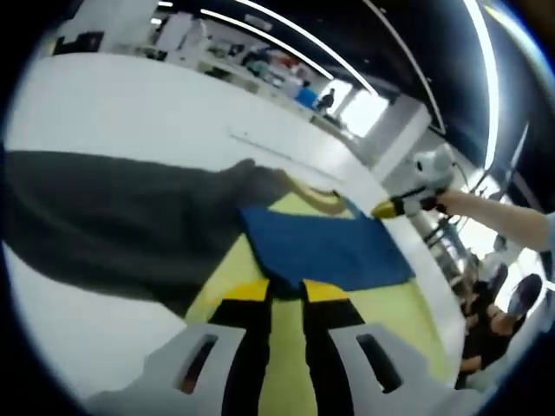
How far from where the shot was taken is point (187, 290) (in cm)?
8.6

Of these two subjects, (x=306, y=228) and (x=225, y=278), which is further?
(x=306, y=228)

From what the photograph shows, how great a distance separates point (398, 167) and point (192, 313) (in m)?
5.003

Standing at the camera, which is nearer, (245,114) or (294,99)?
(245,114)

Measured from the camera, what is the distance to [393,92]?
362.5cm

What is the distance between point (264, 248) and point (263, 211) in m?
0.043

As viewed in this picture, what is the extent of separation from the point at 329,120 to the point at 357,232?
2.574 m

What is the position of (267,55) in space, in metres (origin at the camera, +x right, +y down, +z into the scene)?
(-0.521, -4.465, 4.220)

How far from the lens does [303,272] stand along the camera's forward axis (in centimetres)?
14.3

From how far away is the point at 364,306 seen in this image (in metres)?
0.152

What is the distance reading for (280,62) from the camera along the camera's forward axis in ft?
14.414

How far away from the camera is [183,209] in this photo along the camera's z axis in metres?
0.124

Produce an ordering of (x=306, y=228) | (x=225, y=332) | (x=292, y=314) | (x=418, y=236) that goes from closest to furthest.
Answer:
1. (x=225, y=332)
2. (x=292, y=314)
3. (x=306, y=228)
4. (x=418, y=236)

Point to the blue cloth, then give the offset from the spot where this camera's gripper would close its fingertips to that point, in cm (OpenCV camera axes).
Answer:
[334, 250], offset (5.6, -0.1, 6.6)

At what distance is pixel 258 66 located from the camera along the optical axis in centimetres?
434.6

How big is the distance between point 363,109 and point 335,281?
5.478 m

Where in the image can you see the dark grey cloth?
(121, 225)

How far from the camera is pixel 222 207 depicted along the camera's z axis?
0.148 metres

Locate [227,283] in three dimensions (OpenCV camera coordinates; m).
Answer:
(-0.036, 0.050, 0.103)
